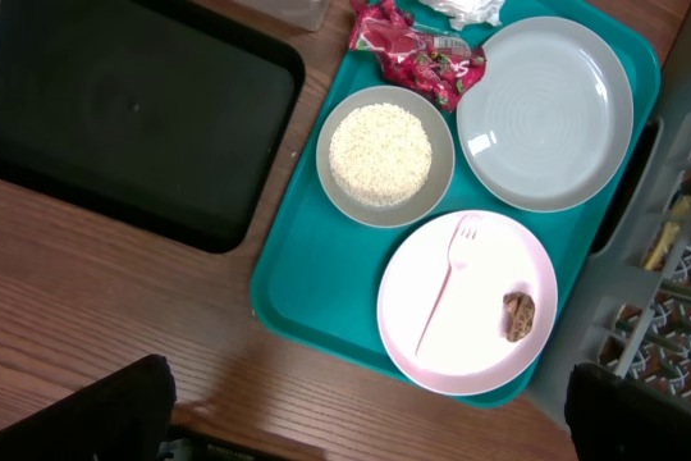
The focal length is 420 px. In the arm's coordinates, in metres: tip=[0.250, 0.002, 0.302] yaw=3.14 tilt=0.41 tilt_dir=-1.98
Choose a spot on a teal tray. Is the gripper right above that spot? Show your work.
Teal tray: pixel (325, 254)
Spot straight below the gripper: (315, 240)
Gap right in the picture ≈ 0.010 m
Gap up in the picture ≈ -0.014 m
Picture right, in the arm's axes = (cos(yaw), sin(yaw)) = (cos(3.14), sin(3.14)) = (-1.000, 0.002)
Picture up, in the arm's axes = (-sin(yaw), cos(yaw)) = (-0.002, -1.000)
Move = gap right × picture right + gap up × picture up = 0.010 × (-1.000, 0.002) + (-0.014) × (-0.002, -1.000) = (-0.010, 0.014) m
Target = tip + move = (0.250, 0.002) + (-0.010, 0.014) = (0.240, 0.016) m
Distance to move = √((-0.010)² + 0.014²) = 0.017 m
Lined up (within 0.02 m)? 0.017 < 0.02, so yes
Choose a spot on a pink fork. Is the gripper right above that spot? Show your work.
Pink fork: pixel (460, 251)
Spot straight below the gripper: (315, 240)
Gap right in the picture ≈ 0.143 m
Gap up in the picture ≈ -0.012 m
Picture right, in the arm's axes = (cos(yaw), sin(yaw)) = (cos(3.14), sin(3.14)) = (-1.000, 0.002)
Picture up, in the arm's axes = (-sin(yaw), cos(yaw)) = (-0.002, -1.000)
Move = gap right × picture right + gap up × picture up = 0.143 × (-1.000, 0.002) + (-0.012) × (-0.002, -1.000) = (-0.143, 0.012) m
Target = tip + move = (0.250, 0.002) + (-0.143, 0.012) = (0.107, 0.014) m
Distance to move = √((-0.143)² + 0.012²) = 0.144 m
Lined up (within 0.02 m)? 0.144 ≥ 0.02, so no
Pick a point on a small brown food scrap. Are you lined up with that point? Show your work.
Small brown food scrap: pixel (518, 305)
Spot straight below the gripper: (315, 240)
Gap right in the picture ≈ 0.205 m
Gap up in the picture ≈ -0.067 m
Picture right, in the arm's axes = (cos(yaw), sin(yaw)) = (cos(3.14), sin(3.14)) = (-1.000, 0.002)
Picture up, in the arm's axes = (-sin(yaw), cos(yaw)) = (-0.002, -1.000)
Move = gap right × picture right + gap up × picture up = 0.205 × (-1.000, 0.002) + (-0.067) × (-0.002, -1.000) = (-0.205, 0.067) m
Target = tip + move = (0.250, 0.002) + (-0.205, 0.067) = (0.045, 0.069) m
Distance to move = √((-0.205)² + 0.067²) = 0.216 m
Lined up (within 0.02 m)? 0.216 ≥ 0.02, so no
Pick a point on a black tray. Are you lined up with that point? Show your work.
Black tray: pixel (129, 95)
Spot straight below the gripper: (315, 240)
Gap right in the picture ≈ -0.162 m
Gap up in the picture ≈ 0.129 m
Picture right, in the arm's axes = (cos(yaw), sin(yaw)) = (cos(3.14), sin(3.14)) = (-1.000, 0.002)
Picture up, in the arm's axes = (-sin(yaw), cos(yaw)) = (-0.002, -1.000)
Move = gap right × picture right + gap up × picture up = -0.162 × (-1.000, 0.002) + 0.129 × (-0.002, -1.000) = (0.162, -0.129) m
Target = tip + move = (0.250, 0.002) + (0.162, -0.129) = (0.412, -0.127) m
Distance to move = √(0.162² + (-0.129)²) = 0.207 m
Lined up (within 0.02 m)? 0.207 ≥ 0.02, so no
